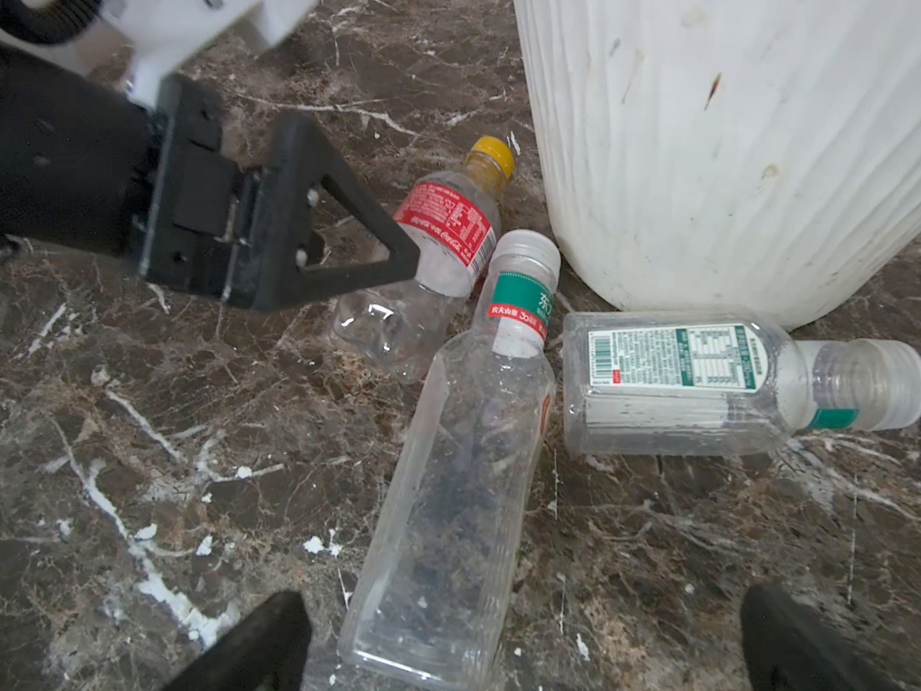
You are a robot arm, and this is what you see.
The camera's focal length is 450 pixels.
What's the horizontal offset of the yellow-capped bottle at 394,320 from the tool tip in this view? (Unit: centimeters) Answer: 6.8 cm to the left.
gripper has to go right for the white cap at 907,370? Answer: Yes.
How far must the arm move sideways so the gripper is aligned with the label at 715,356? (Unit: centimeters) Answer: It's 8.6 cm to the right.
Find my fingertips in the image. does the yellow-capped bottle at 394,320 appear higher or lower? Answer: The yellow-capped bottle at 394,320 is higher in the image.
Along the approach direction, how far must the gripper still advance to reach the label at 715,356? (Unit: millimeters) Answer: It's 113 mm.
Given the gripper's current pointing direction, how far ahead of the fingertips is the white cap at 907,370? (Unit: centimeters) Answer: 11.1 cm ahead.
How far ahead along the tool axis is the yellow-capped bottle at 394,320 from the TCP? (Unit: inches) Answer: About 6.4 in, forward only.
